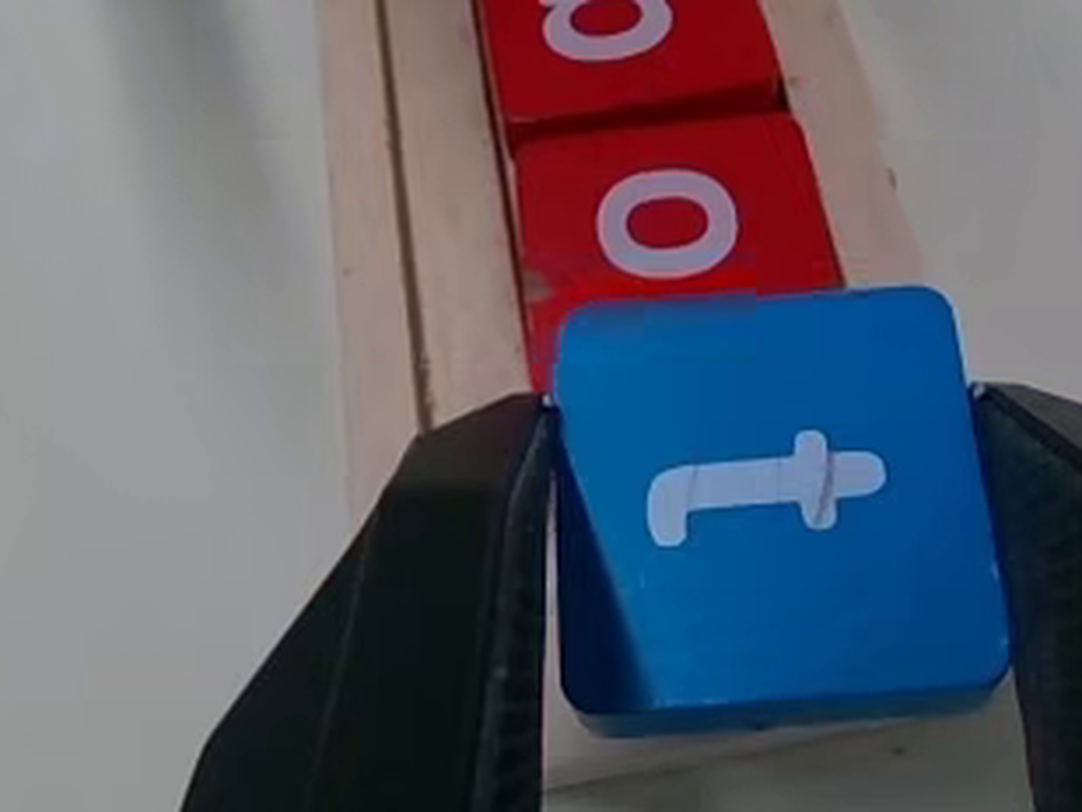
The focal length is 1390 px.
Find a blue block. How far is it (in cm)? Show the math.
Location: (796, 579)
Edges: (760, 298), (791, 723)
Apparent span = √((791 - 760)² + (723 - 298)²) = 426 px
Actual span ≈ 3.1 cm
Depth = focal length · actual span / apparent span = 1390 · 3.1 / 426 = 10.1 cm
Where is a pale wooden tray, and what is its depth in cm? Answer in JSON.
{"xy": [421, 229], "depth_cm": 15.1}
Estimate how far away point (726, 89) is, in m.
0.150
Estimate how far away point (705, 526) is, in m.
0.097
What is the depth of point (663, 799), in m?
0.123
